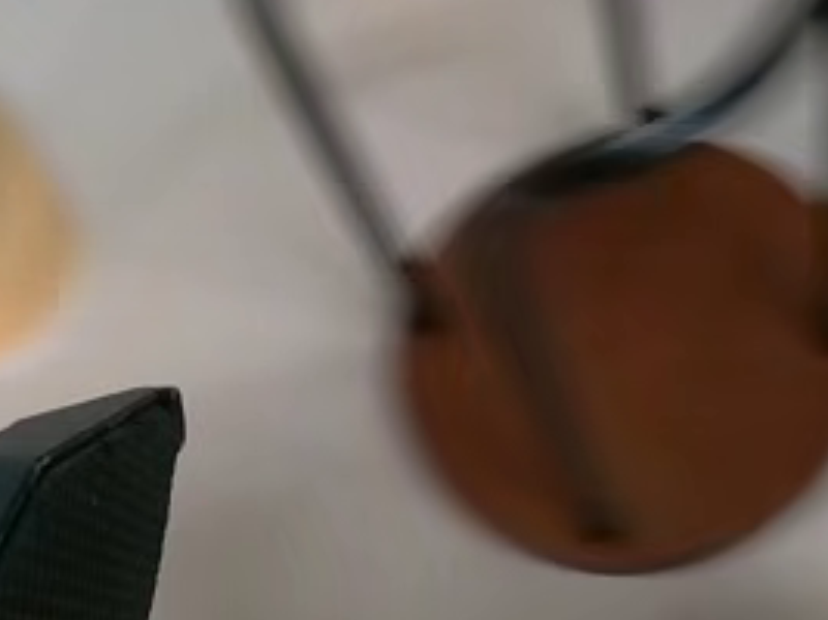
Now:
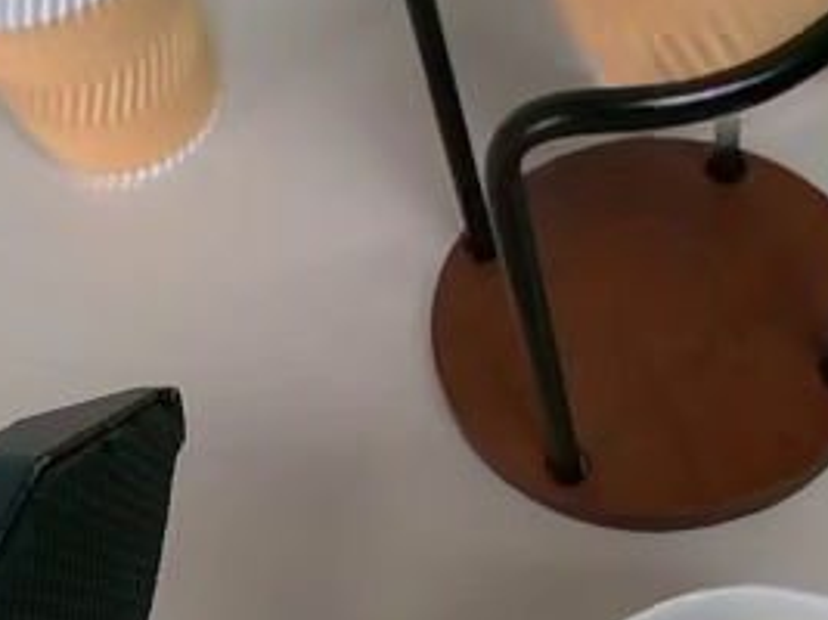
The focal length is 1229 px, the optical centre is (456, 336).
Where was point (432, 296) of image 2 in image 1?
[391, 386]
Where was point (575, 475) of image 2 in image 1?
[604, 530]
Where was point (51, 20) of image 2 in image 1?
out of view
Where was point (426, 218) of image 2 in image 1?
[349, 314]
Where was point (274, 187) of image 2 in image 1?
[172, 324]
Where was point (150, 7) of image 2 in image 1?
out of view
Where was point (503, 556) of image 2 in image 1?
out of view
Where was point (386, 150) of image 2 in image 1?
[277, 249]
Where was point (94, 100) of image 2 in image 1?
out of view
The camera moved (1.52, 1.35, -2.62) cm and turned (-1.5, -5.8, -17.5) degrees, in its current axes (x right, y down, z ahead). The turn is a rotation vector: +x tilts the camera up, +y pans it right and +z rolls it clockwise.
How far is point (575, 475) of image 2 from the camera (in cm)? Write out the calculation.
Match in image 1: (604, 530)
Lens distortion: small
Corrected for the turn = (604, 530) rotated by (1.5, 5.8, 17.5) degrees = (668, 555)
Disparity in x = 668 - 575 = 93 px
Pixels from centre = 668 - 456 = 212 px
Depth = (focal length · move right - pixels from centre · move ahead) / disparity = (1229 · 1.52 - 212 · (-2.62)) / 93 = (1868.08 - (-555.44)) / 93 = 2423.52 / 93 = 26.1 cm
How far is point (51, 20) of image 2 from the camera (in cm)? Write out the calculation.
Match in image 1: out of view, so can't triangulate
Depth by eye ≈ 28.8 cm
